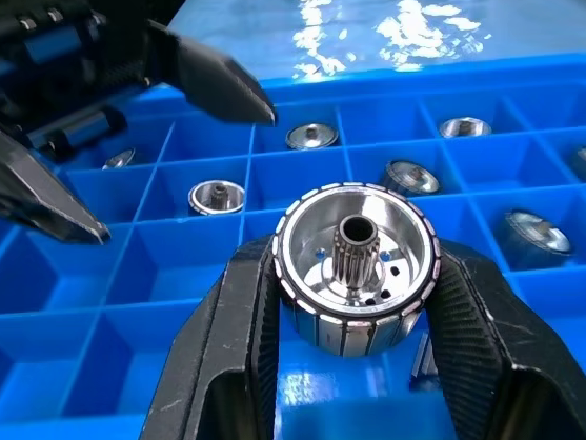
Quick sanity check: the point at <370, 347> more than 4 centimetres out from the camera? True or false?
True.

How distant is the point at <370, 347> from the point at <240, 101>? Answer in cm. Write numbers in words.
Eleven centimetres.

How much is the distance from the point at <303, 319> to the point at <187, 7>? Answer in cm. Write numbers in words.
Seventy centimetres.

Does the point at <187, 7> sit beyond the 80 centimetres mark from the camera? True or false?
False.

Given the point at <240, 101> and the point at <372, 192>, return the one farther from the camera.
The point at <240, 101>.

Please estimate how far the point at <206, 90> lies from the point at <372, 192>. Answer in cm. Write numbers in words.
Ten centimetres.

